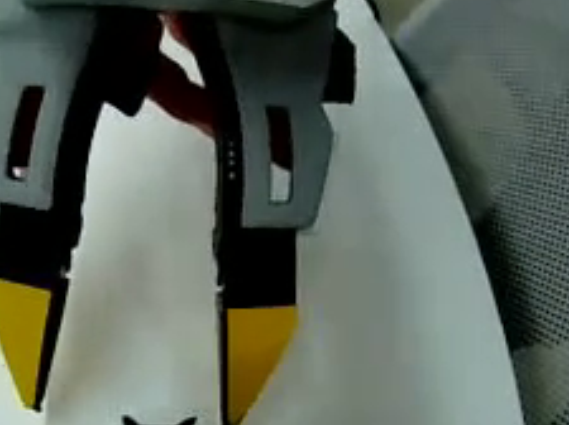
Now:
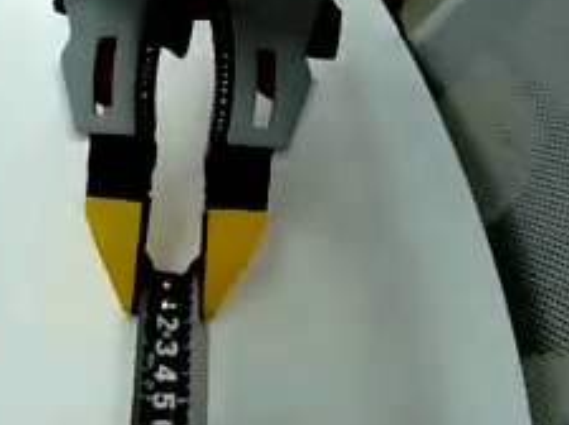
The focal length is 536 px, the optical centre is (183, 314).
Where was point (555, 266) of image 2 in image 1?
[541, 260]
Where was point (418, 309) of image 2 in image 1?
[408, 308]
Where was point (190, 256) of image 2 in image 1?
moved
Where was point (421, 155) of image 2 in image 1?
[406, 153]
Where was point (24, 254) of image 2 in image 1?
hidden
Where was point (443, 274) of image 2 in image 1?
[432, 272]
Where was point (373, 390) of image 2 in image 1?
[365, 391]
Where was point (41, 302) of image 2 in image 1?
hidden
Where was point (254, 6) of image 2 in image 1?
moved
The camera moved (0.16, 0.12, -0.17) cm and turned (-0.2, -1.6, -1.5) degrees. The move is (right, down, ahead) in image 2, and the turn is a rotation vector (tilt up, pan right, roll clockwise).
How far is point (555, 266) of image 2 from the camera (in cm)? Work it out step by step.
Match in image 1: (541, 260)
Lens distortion: too large to triangulate
Estimated depth ≈ 21.9 cm
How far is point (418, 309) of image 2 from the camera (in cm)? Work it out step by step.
Match in image 1: (408, 308)
Lens distortion: too large to triangulate
Estimated depth ≈ 21.4 cm
